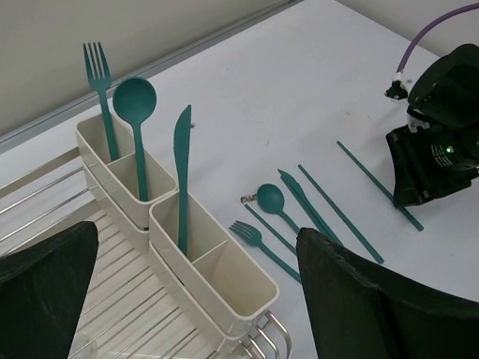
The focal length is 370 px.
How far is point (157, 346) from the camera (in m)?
0.415
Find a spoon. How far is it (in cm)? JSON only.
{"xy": [135, 104], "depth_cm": 35.1}
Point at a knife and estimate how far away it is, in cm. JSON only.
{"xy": [182, 171], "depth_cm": 32.6}
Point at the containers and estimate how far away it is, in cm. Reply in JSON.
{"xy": [218, 263], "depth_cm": 33.7}
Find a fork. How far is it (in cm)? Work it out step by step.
Location: (103, 85)
Edges: (90, 42), (118, 151)
Apparent size = √((118 − 90)² + (151 − 42)²) = 113 px
Actual size ≈ 11.3 cm
Depth = focal length × actual size / apparent size = 370 × 11.3 / 113 = 37.0 cm
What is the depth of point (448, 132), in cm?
40.6
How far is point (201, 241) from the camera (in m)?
0.352
